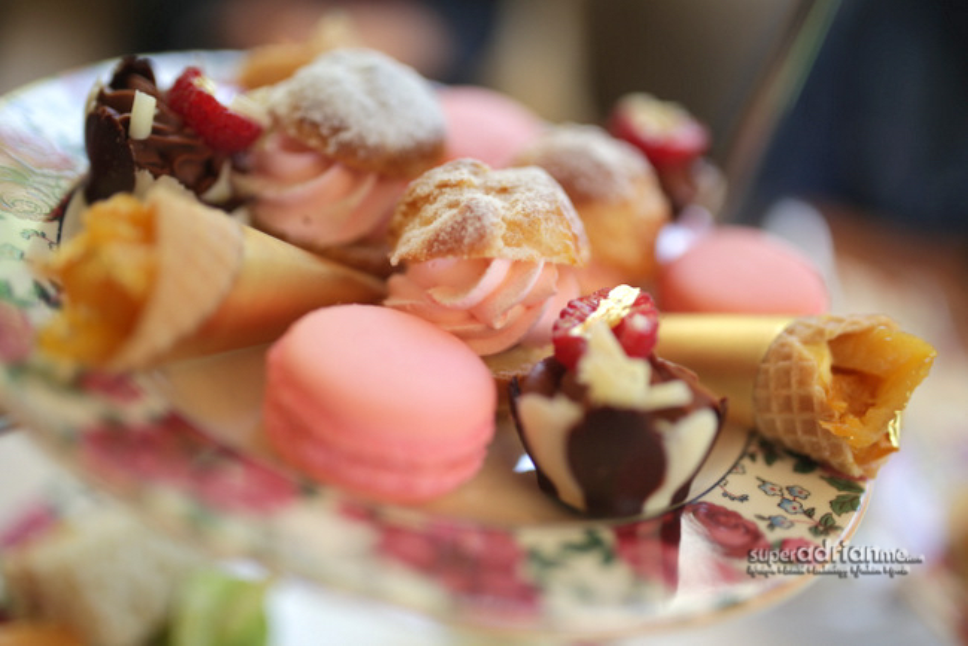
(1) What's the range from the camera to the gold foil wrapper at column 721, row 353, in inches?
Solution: 9.3 in.
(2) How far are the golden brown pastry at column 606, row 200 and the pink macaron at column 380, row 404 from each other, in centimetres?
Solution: 10.6 cm.
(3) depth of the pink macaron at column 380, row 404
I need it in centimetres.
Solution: 18.6 cm.
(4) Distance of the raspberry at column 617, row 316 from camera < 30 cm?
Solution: Yes.
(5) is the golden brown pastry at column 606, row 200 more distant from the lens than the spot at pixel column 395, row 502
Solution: Yes.
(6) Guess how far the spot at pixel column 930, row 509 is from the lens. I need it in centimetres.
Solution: 33.2 cm.
